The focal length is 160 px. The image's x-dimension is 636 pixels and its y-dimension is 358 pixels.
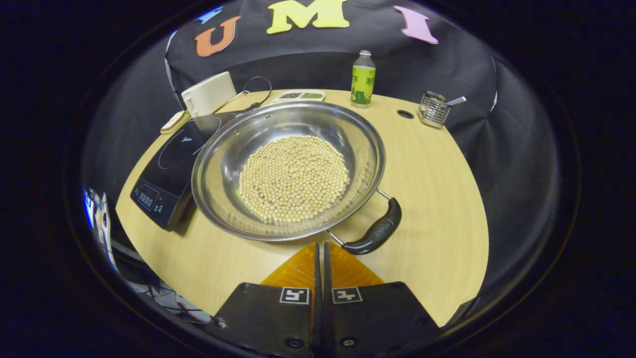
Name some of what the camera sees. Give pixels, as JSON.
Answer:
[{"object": "beans", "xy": [294, 178]}]

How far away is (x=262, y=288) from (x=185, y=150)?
35.5 cm

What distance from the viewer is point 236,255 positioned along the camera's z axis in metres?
0.183

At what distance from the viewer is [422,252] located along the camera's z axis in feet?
0.562

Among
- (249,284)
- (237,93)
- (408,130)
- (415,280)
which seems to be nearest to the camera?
(249,284)

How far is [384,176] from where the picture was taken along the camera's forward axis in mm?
259

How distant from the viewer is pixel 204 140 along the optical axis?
0.269m

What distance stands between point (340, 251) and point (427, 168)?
264 mm

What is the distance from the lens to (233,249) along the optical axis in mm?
188

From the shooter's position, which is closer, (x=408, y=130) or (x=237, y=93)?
(x=408, y=130)

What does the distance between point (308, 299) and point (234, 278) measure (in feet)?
0.572

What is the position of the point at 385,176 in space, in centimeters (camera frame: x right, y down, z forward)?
(11.4, -1.2, 25.8)

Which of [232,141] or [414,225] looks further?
[232,141]

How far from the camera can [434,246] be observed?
0.567 feet

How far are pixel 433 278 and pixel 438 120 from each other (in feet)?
1.479

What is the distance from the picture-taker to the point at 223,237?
0.200 meters

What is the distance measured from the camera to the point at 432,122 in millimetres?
349

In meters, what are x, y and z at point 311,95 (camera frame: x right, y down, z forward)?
(-0.026, -0.334, 0.466)
